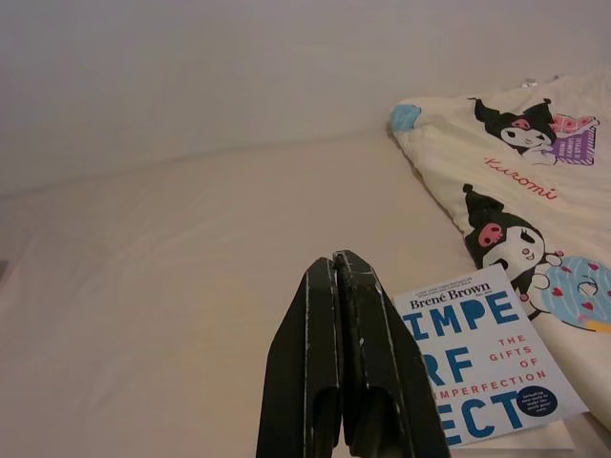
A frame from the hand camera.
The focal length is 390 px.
Input: Does the book near column 483, row 347 fall at a range of less than 33 centimetres from the camera?
Output: no
Input: Depth of pixel column 113, row 207 from the viewer?
Output: 81.1 centimetres
Input: What's the camera depth reading for pixel column 443, row 52?
Output: 86.7 centimetres
Input: Guess how far pixel column 314, row 292 is from the lens.
Output: 8.5 centimetres
